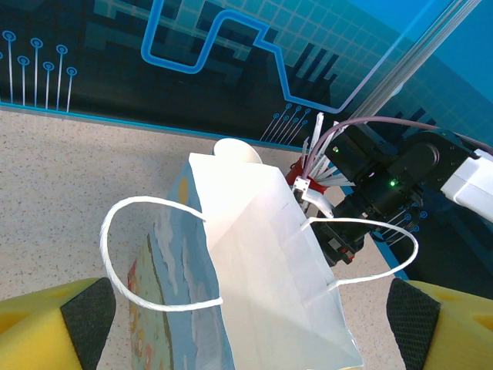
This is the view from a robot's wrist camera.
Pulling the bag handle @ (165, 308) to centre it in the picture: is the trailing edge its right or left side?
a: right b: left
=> b
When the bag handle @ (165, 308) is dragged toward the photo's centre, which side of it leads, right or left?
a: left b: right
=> b
